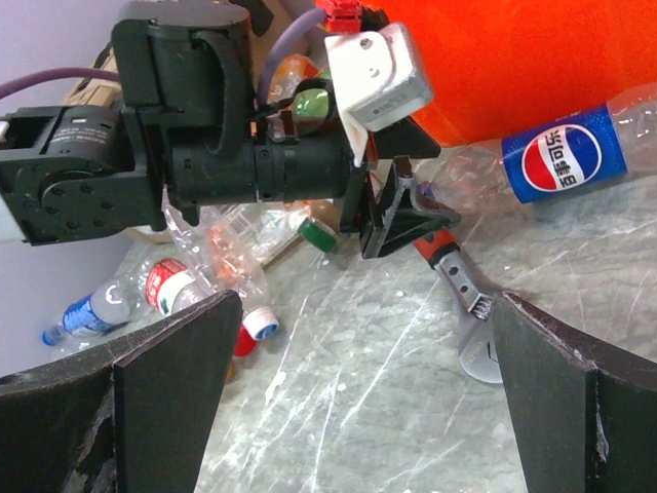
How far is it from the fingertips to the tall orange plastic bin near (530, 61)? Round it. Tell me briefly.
Looks like 11 in.
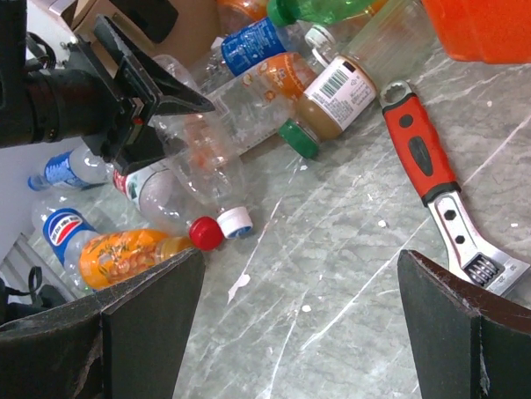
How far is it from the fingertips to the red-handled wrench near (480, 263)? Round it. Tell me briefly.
Looks like 6 in.
